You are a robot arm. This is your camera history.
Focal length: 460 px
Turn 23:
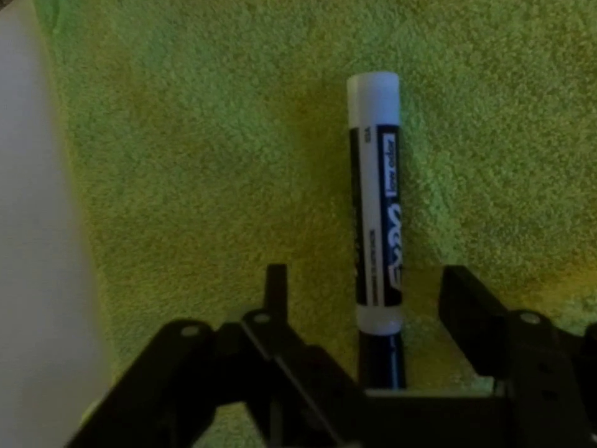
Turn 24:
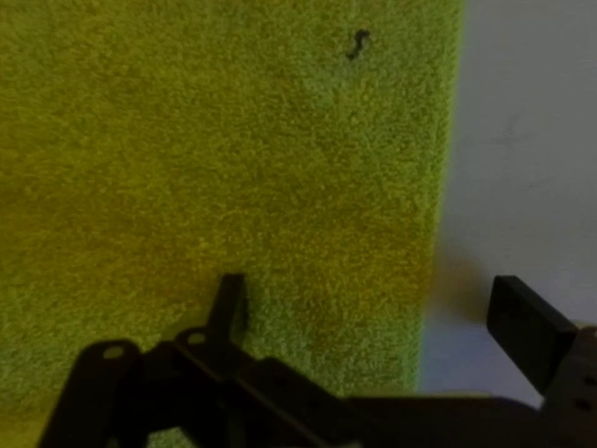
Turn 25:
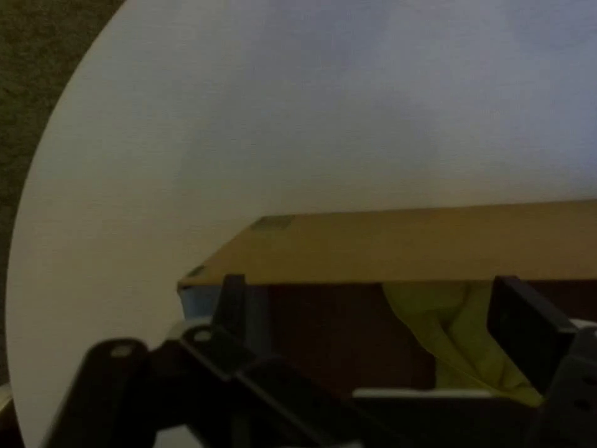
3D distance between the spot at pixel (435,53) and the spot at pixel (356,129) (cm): 12
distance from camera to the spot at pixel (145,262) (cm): 63
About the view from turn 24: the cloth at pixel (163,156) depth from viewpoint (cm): 16
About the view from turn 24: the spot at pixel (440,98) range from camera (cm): 16
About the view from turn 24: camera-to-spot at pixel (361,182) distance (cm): 16
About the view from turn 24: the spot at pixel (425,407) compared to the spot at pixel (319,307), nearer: spot at pixel (425,407)
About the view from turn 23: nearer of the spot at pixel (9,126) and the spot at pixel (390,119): spot at pixel (390,119)
